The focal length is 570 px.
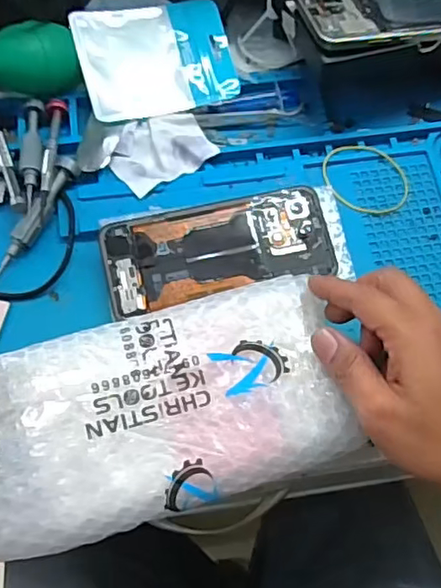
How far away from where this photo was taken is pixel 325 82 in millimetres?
494

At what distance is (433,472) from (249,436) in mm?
108

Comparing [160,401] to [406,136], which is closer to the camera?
[160,401]

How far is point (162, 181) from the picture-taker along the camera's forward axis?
458 mm

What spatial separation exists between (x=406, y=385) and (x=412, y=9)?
30.7 centimetres

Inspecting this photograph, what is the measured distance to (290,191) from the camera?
17.02 inches

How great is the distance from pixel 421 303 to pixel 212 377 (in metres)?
0.131

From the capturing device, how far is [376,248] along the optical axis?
1.415 ft

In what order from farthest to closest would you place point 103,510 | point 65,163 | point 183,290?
1. point 65,163
2. point 183,290
3. point 103,510

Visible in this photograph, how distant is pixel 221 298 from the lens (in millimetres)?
371

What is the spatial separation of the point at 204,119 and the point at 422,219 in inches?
7.65

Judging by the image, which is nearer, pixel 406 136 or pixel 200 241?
pixel 200 241

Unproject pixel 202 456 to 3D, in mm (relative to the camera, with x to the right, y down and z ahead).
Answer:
(-11, 95, 327)

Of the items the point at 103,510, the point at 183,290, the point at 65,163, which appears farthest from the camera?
the point at 65,163

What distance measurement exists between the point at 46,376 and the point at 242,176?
0.218 metres

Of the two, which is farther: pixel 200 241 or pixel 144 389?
pixel 200 241

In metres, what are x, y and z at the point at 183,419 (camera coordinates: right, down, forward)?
(-0.021, 0.075, 0.337)

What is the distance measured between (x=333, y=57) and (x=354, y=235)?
0.431ft

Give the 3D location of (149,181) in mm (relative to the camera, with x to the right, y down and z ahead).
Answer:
(-53, -85, 458)

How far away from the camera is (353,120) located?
1.583ft

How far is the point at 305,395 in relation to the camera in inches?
13.39

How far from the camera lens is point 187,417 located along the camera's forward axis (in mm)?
337

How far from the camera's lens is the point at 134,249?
418 millimetres
